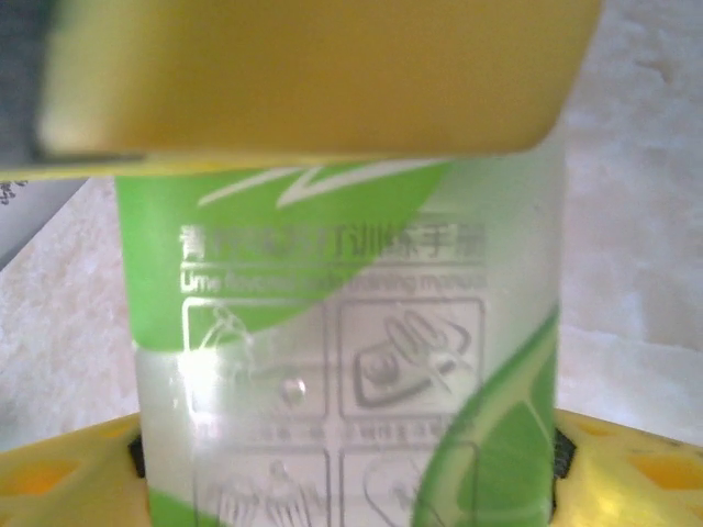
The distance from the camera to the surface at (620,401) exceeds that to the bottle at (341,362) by 13 cm.
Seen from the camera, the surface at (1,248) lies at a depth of 60 cm.
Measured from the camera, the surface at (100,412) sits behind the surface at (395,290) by 29 cm.
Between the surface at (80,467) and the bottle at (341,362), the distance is 4 cm.
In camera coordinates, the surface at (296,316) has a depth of 6 cm.
